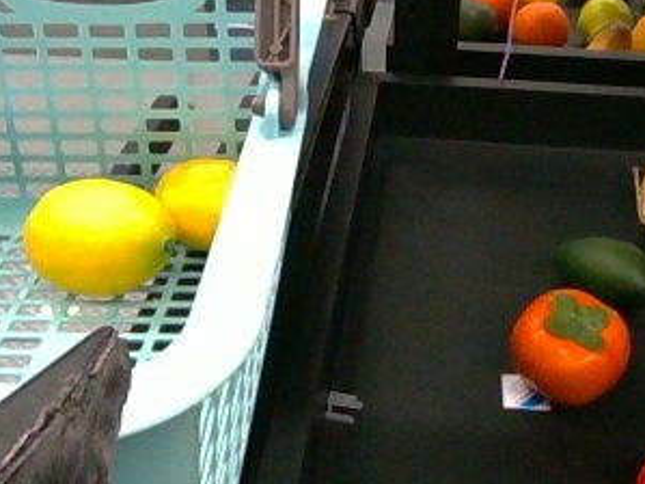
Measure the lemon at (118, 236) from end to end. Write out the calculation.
Physical size: about 7.7 cm
Opposite edges: (24, 236), (173, 236)
Apparent size = 173 - 24 = 149 px
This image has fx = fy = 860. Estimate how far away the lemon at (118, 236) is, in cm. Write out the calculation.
Depth = focal length * physical size / apparent size = 860 * 7.7 / 149 = 44.4 cm
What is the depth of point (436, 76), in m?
0.961
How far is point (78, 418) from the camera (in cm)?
8.6
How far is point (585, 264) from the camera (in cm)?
72.7
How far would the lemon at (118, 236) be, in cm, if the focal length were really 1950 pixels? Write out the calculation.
Depth = focal length * physical size / apparent size = 1950 * 7.7 / 149 = 100.8 cm
